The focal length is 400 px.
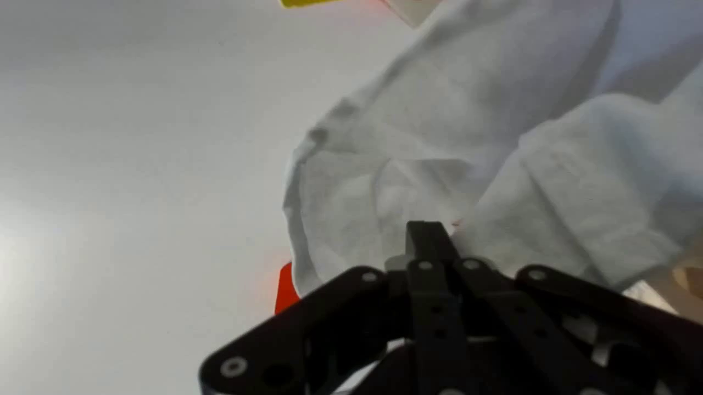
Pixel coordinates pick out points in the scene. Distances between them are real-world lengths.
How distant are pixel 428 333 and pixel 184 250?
0.19 m

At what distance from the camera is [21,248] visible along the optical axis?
8.14 inches

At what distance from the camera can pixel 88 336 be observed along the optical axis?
0.852ft

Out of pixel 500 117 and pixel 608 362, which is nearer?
pixel 608 362

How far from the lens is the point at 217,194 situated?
219 mm

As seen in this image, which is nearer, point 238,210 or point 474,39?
point 474,39

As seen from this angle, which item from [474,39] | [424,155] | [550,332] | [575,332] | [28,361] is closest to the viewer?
[550,332]

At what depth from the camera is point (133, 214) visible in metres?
0.21

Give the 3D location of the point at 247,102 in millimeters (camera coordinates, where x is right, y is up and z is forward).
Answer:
(-51, 46, 191)

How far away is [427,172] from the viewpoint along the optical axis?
7.09 inches

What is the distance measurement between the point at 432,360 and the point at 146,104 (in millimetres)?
165

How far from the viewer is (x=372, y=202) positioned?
0.19 meters

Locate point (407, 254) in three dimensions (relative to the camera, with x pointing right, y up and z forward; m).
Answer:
(0.021, -0.021, 0.156)

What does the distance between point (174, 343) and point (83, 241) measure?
0.11m

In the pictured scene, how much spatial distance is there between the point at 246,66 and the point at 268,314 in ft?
0.61

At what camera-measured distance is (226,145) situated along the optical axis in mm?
202

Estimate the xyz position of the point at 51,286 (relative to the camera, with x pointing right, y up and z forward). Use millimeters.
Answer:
(-170, -49, 227)

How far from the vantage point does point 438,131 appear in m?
0.17

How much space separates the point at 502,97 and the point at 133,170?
0.569ft

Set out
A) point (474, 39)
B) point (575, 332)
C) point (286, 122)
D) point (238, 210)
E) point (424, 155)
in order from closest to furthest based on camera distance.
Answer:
point (575, 332), point (474, 39), point (424, 155), point (286, 122), point (238, 210)

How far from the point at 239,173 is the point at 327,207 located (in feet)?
0.18

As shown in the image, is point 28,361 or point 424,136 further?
point 28,361

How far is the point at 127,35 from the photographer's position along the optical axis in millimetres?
161
